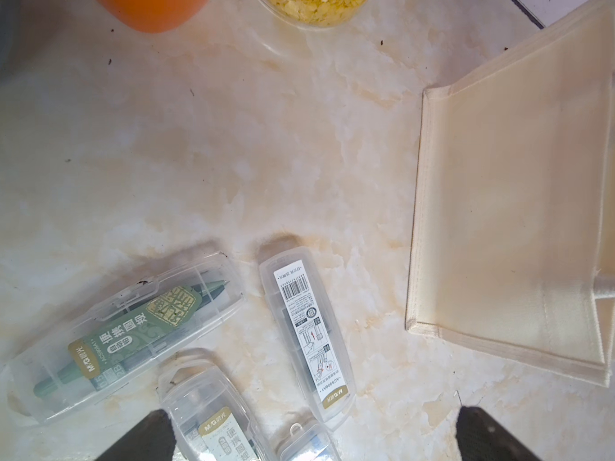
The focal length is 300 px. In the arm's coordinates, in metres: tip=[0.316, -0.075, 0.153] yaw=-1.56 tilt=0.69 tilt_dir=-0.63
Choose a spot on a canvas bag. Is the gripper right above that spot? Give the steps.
Canvas bag: pixel (538, 265)
Where the gripper would land: (226, 345)
Error right in the image: about 0.200 m
Error up in the image: about 0.054 m
Image right, in the arm's axes = (cos(yaw), sin(yaw)) = (cos(-1.56), sin(-1.56)) = (0.011, -1.000)
Image up, in the arm's axes = (-sin(yaw), cos(yaw)) = (1.000, 0.011)
Move = error right * image right + error up * image up = 0.200 * (0.011, -1.000) + 0.054 * (1.000, 0.011) = (0.056, -0.199) m
Target = tip + move = (0.316, -0.075) + (0.056, -0.199) = (0.372, -0.274) m
Distance to move = sqrt(0.056^2 + (-0.199)^2) = 0.207 m
Lined up (within 0.02 m)? 0.207 >= 0.02, so no
